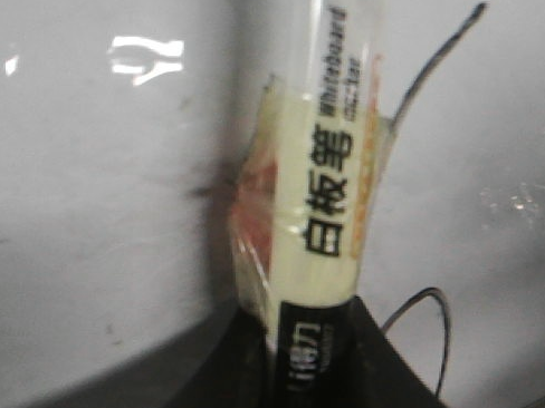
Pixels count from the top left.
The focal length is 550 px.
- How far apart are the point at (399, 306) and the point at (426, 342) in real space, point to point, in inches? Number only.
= 0.7
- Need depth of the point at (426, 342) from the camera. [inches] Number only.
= 5.9
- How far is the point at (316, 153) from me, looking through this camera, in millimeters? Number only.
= 84
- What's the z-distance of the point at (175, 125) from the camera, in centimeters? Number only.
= 10.0
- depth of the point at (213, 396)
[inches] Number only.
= 3.1
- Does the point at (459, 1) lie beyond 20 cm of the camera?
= No.
